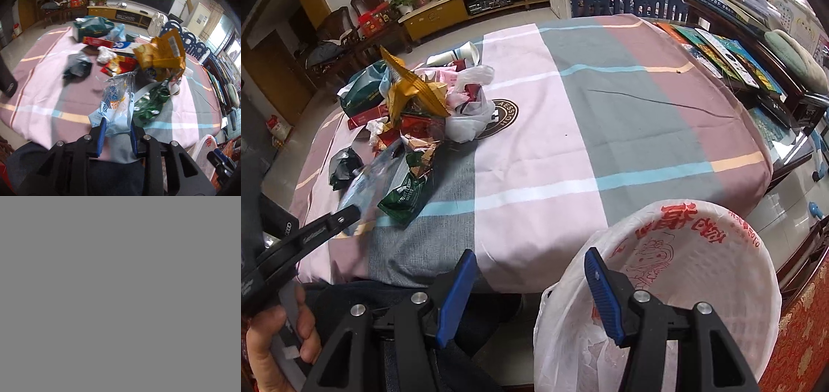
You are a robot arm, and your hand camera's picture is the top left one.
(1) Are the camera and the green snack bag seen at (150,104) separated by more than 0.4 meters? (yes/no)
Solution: No.
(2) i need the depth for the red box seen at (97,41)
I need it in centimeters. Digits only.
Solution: 23.1
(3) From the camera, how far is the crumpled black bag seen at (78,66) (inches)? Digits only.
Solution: 7.2
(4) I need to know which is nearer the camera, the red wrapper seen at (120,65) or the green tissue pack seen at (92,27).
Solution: red wrapper
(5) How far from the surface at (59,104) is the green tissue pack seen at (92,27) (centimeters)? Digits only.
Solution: 28.7
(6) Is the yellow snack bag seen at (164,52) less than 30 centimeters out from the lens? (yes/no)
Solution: Yes.
